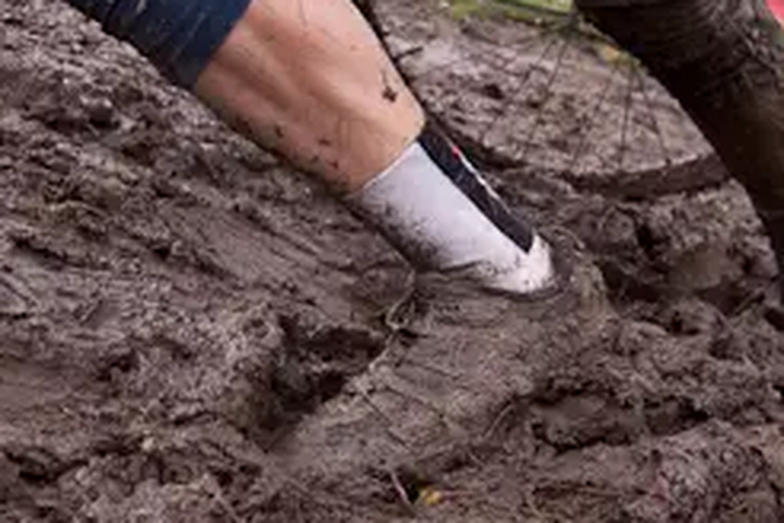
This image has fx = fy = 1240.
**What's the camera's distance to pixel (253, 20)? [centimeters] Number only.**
77.4

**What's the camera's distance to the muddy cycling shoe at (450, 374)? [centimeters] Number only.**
85.1

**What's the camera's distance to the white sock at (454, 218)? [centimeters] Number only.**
85.3

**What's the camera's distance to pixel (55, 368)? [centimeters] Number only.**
82.0

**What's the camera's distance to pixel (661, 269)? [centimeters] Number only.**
118.3

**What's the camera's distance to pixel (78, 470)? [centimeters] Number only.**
73.9

